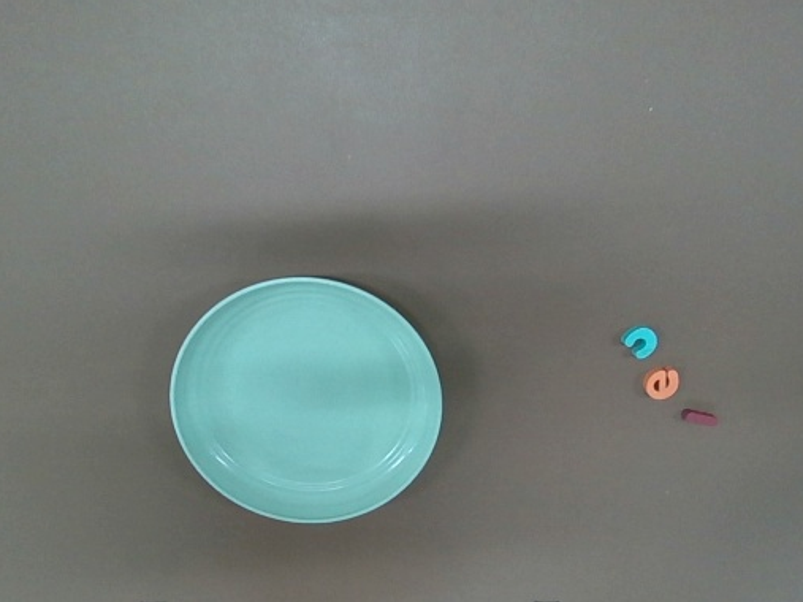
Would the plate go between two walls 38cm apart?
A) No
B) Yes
B
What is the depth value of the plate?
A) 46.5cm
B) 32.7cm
A
